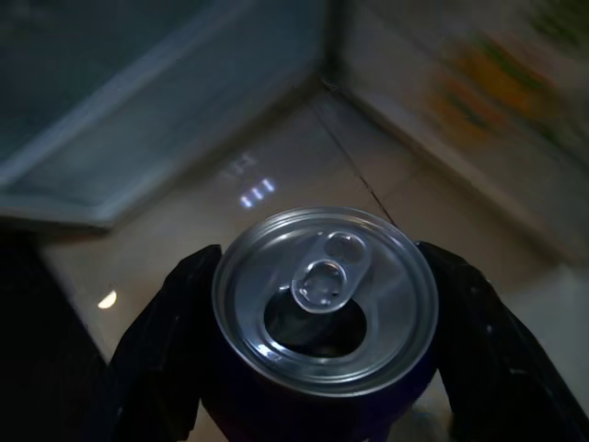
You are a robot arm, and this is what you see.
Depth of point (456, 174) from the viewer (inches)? ~24.7 in
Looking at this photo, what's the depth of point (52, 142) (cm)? ~45.2 cm
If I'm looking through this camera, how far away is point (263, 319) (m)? ~0.080 m
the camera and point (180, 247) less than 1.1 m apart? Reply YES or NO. YES
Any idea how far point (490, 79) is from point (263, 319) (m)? ~0.425 m
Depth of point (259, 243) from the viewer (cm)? ~9.4 cm
